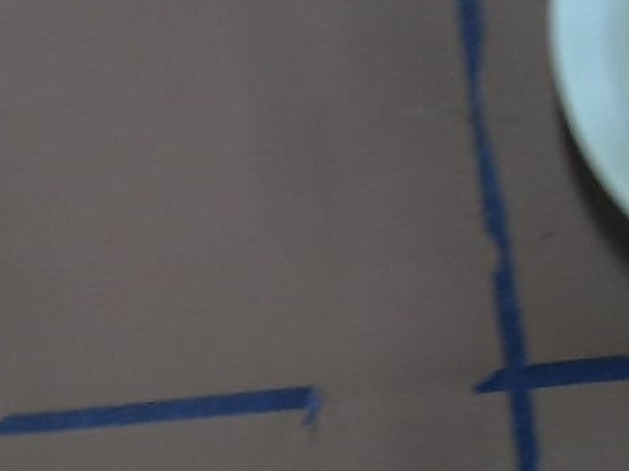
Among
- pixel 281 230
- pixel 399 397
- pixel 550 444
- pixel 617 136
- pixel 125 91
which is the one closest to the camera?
pixel 617 136

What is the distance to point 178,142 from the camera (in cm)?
40.8

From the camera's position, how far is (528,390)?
1.108ft

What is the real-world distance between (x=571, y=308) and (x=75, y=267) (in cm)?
23.9

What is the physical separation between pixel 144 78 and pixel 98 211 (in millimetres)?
67

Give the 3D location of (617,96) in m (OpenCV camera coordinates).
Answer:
(0.116, -0.054, 0.315)

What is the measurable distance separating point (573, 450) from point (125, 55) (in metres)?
0.276

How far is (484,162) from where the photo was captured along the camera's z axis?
35.1 cm

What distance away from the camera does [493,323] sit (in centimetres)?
34.5

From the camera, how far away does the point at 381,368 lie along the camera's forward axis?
0.363 m

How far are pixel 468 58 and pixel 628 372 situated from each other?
14.7 cm

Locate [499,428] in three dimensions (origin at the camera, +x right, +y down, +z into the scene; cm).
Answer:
(7.7, 8.1, 34.1)

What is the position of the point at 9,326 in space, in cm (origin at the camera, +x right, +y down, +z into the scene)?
(-15.1, 4.7, 43.9)

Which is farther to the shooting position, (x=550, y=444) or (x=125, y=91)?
(x=125, y=91)

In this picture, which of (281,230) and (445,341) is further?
(281,230)

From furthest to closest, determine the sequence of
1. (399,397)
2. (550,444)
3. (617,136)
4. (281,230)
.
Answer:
1. (281,230)
2. (399,397)
3. (550,444)
4. (617,136)

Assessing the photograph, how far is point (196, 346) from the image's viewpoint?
398 millimetres

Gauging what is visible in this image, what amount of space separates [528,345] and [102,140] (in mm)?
226

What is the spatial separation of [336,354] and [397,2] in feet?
0.510

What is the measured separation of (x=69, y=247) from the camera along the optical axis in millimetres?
428

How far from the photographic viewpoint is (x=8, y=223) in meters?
0.442

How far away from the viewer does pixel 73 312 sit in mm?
425

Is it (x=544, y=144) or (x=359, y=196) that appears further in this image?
(x=359, y=196)
